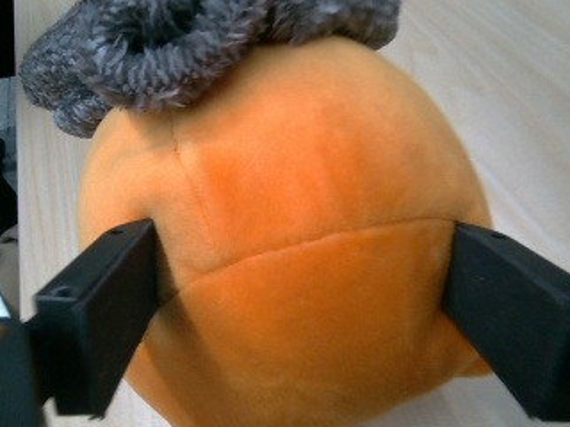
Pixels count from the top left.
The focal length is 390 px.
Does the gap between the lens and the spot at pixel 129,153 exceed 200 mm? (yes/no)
No
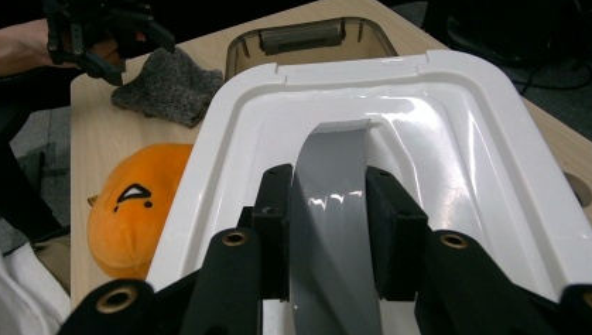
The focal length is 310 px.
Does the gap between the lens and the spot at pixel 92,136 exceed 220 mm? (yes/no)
Yes
